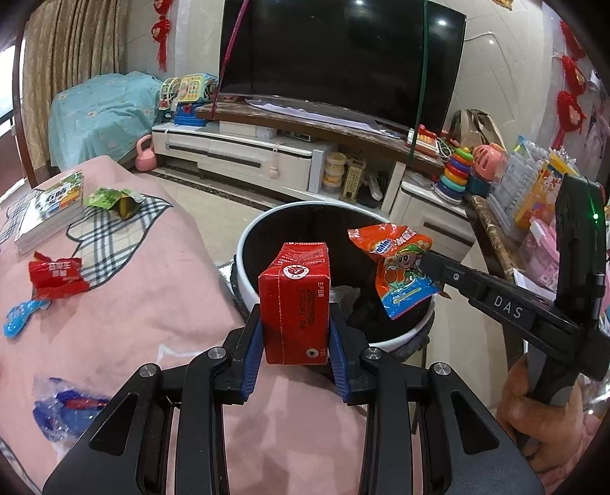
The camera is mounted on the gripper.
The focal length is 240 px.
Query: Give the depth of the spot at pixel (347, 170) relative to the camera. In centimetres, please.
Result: About 101.2cm.
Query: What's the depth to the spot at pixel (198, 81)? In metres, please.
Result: About 1.073m.
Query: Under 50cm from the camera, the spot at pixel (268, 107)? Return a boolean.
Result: False
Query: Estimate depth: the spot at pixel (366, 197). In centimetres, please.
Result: About 109.9cm.
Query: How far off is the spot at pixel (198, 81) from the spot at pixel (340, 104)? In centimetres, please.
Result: About 87.6cm.
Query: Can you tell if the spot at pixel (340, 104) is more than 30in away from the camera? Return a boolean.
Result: True
